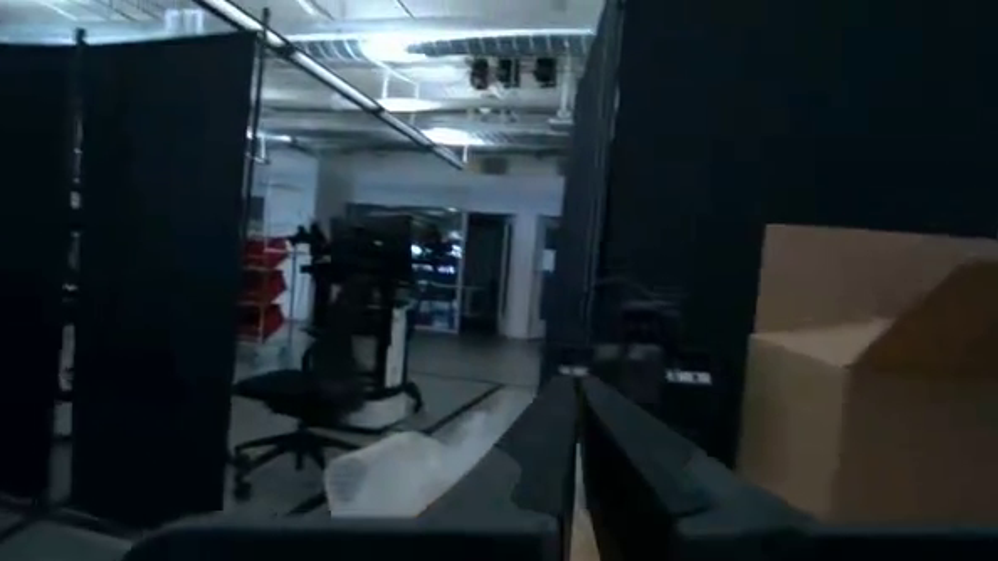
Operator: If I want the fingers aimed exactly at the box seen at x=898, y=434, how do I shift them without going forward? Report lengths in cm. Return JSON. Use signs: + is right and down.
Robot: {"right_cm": 23.6, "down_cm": 14.4}
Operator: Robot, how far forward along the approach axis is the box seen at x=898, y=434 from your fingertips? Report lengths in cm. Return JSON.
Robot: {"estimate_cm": 20.9}
